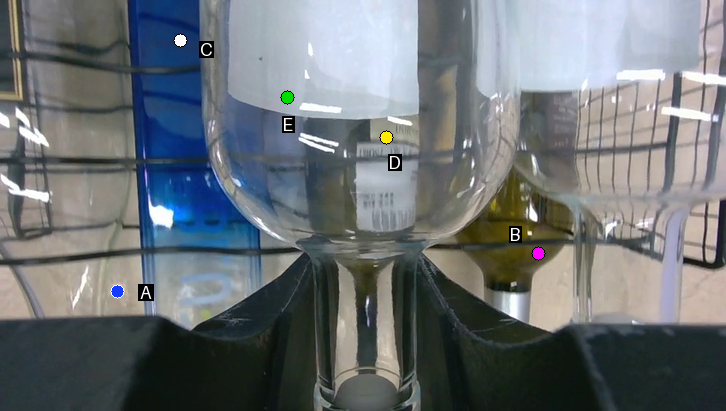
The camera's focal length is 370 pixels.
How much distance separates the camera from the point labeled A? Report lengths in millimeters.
267 millimeters
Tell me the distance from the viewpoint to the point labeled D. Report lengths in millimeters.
141 millimeters
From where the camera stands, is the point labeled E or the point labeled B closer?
the point labeled E
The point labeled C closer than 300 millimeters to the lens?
yes
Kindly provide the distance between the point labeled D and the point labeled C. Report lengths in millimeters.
136 millimeters
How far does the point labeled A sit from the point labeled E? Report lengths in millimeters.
224 millimeters
